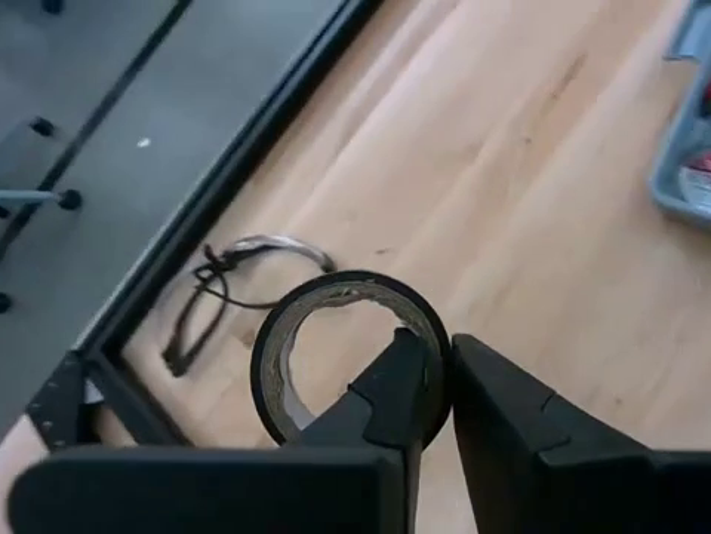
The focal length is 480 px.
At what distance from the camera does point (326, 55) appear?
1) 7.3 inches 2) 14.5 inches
2) 14.5 inches
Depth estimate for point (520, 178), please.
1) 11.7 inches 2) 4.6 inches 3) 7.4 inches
1) 11.7 inches
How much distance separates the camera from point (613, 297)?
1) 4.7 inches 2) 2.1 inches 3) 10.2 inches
3) 10.2 inches
